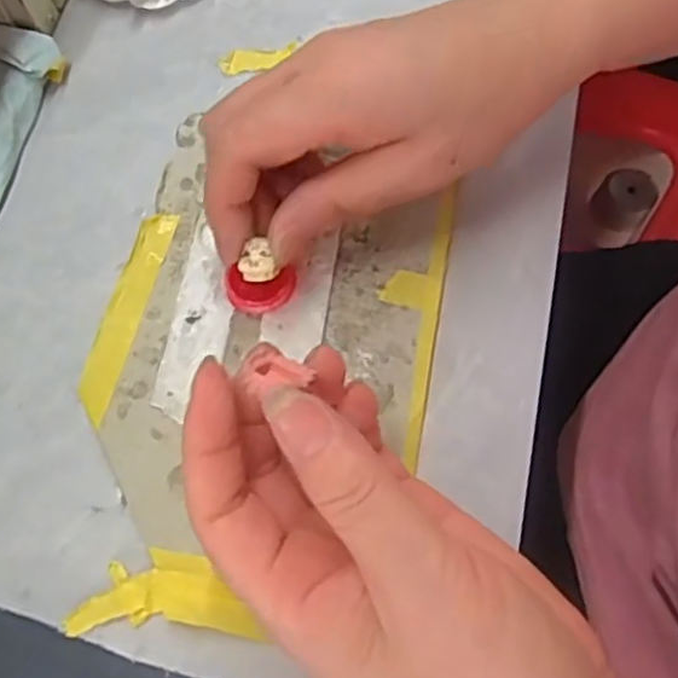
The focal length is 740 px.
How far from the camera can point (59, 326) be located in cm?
28.9

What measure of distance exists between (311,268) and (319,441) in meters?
0.103

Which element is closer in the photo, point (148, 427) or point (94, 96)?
point (148, 427)

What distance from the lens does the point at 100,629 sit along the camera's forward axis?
0.827 feet

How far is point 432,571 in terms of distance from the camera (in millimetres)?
196

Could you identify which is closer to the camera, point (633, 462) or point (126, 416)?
point (126, 416)

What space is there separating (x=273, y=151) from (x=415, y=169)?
49mm

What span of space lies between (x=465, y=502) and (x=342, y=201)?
112mm

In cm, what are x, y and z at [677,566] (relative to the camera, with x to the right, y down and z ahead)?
(14.5, 9.7, 35.2)

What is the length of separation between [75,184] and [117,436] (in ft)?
0.381

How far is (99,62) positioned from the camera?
334mm

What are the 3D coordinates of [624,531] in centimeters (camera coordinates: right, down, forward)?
(13.7, 9.2, 38.8)

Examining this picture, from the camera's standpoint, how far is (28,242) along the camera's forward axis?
30.0cm

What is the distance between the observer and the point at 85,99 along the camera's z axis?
1.071 ft

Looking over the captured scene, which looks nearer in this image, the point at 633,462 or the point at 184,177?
the point at 184,177

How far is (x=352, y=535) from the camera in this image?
0.649ft

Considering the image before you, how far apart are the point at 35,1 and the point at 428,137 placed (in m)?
0.212

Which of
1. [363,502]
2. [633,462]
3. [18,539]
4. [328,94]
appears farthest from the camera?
[633,462]

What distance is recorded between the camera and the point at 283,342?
28.1 cm

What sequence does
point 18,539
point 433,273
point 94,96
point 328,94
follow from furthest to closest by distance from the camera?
point 94,96
point 433,273
point 18,539
point 328,94

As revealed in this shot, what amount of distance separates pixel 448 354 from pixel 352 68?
11.2cm

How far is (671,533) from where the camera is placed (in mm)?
352

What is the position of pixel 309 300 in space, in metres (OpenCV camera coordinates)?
(-0.012, -0.015, 0.286)
